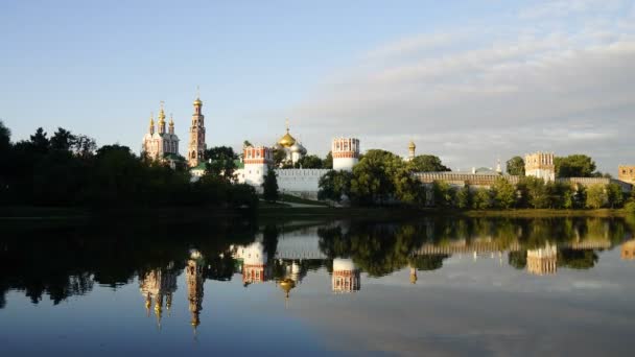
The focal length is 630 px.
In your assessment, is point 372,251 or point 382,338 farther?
point 372,251

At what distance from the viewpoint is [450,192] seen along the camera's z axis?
229ft

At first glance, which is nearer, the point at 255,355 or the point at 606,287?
the point at 255,355

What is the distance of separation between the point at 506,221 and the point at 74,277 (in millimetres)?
41337

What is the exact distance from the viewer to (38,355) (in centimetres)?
866

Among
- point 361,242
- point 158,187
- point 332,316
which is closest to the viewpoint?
point 332,316

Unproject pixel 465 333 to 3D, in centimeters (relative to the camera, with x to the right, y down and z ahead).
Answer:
(234, 246, 993)

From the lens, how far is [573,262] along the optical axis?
19.8 metres

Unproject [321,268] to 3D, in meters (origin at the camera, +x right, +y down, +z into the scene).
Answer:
(0.11, 2.66, 18.45)

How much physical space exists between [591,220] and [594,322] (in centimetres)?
4647

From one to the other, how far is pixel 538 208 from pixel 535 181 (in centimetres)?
335

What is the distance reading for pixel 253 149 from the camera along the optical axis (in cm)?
7450

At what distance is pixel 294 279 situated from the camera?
644 inches

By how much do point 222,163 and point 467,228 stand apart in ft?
107

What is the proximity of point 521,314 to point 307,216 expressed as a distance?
44.3m

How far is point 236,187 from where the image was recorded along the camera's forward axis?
53.5 m

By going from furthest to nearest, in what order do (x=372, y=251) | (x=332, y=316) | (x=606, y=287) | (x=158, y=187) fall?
(x=158, y=187) → (x=372, y=251) → (x=606, y=287) → (x=332, y=316)

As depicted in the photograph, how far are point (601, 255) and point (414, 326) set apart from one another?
14.3 metres

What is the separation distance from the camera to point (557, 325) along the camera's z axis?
34.6 ft

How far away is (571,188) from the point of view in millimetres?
71812

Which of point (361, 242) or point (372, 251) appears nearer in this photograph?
point (372, 251)

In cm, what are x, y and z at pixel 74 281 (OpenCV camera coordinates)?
(-580, 246, 1497)

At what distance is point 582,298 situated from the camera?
43.0 feet
